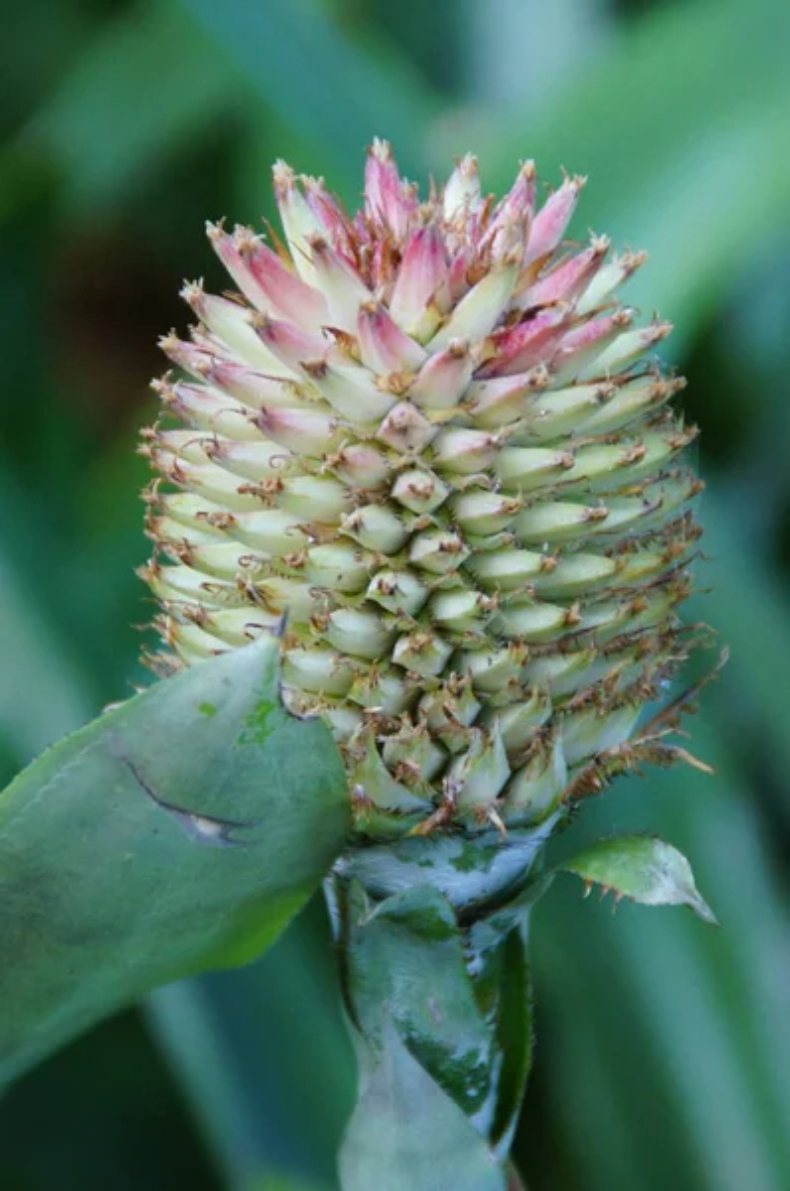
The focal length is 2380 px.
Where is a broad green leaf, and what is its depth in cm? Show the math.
Location: (640, 872)
Opposite edges: (566, 860), (711, 910)
Size in the image = sqrt((711 - 566)^2 + (910 - 860)^2) = 153 px
Actual size ≈ 2.4 cm
Depth = focal length * actual size / size in the image = 2380 * 2.4 / 153 = 37.3 cm
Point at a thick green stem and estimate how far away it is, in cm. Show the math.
Location: (435, 1011)
Opposite edges: (431, 1186), (439, 840)
Size in the image = sqrt((439 - 431)^2 + (1186 - 840)^2) = 346 px
Actual size ≈ 5.8 cm
Depth = focal length * actual size / size in the image = 2380 * 5.8 / 346 = 39.9 cm
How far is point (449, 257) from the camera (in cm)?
40.0
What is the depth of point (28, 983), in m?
0.372
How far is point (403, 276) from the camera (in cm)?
39.2
